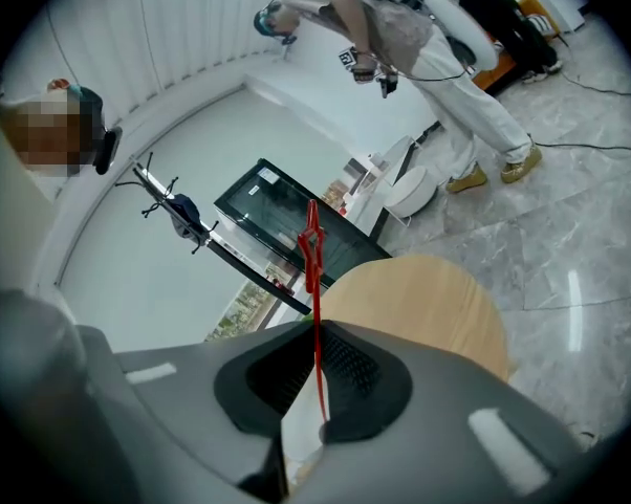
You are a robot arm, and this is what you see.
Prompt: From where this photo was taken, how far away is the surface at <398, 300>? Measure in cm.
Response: 22.5 centimeters

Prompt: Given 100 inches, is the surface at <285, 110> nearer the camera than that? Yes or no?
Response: yes

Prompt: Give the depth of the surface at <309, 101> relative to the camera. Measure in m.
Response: 1.363 meters

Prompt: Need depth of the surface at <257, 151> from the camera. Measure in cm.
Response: 129.6 centimeters

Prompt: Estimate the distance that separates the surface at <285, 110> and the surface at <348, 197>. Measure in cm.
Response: 138.9 centimeters

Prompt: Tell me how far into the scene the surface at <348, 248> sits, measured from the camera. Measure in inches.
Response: 30.7 inches

